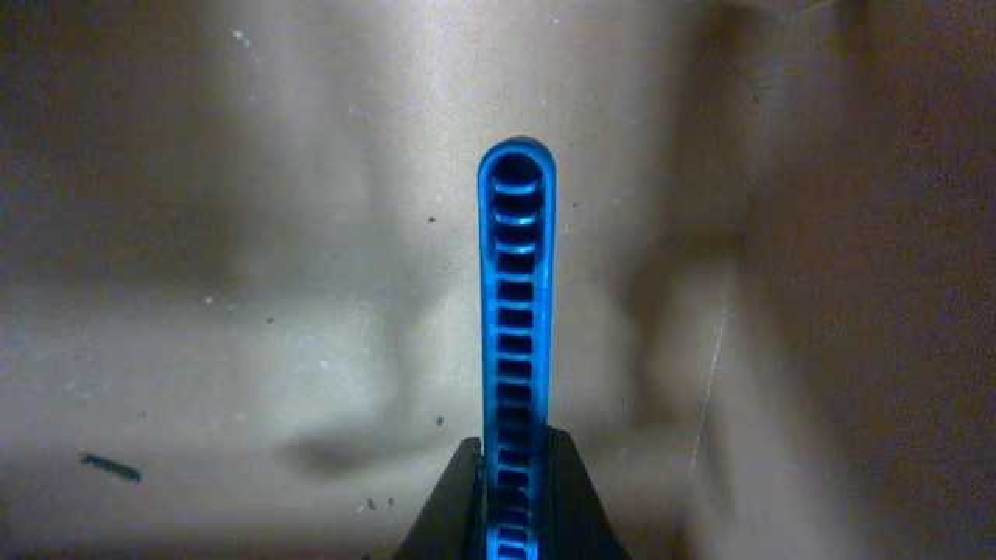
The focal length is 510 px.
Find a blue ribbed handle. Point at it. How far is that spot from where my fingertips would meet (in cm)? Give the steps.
Where the fingertips would meet: at (492, 463), depth ≈ 9.5 cm
Blue ribbed handle: at (517, 176), depth ≈ 7.0 cm
Forward = object depth - fingertip depth = 7.0 - 9.5 = -2.5 cm
Right of the fingertips ≈ 0.4 cm
Down from the fingertips ≈ -4.9 cm
Distance = √(forward² + right² + down²) = √((-2.5)² + 0.4² + (-4.9)²) = 5.5 cm
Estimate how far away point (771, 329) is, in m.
0.114
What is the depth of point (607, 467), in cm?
14.3
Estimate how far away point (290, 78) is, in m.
0.109
